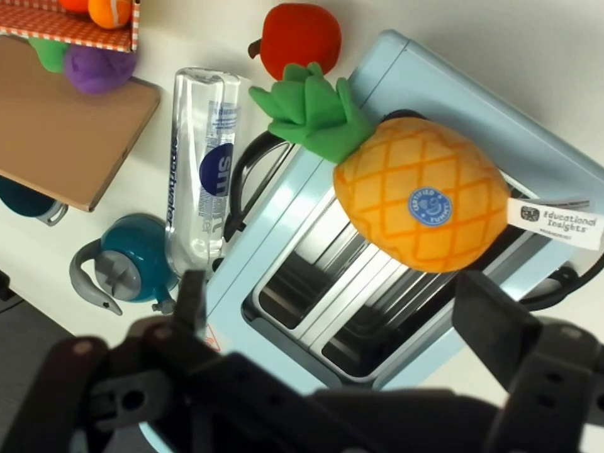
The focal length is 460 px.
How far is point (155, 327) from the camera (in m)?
0.116
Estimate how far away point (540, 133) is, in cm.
27.9
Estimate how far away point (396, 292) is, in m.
0.402
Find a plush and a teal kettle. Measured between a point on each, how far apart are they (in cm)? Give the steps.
Plush: pixel (420, 195), depth ≈ 26.1 cm
Teal kettle: pixel (136, 251), depth ≈ 59.0 cm
Difference in the image plane ≈ 23.8 cm
Depth difference = 59.0 − 26.1 = 32.9 cm
Straight-line distance = √(difference in the image plane² + depth difference²) = √(23.8² + 32.9²) = 40.6 cm
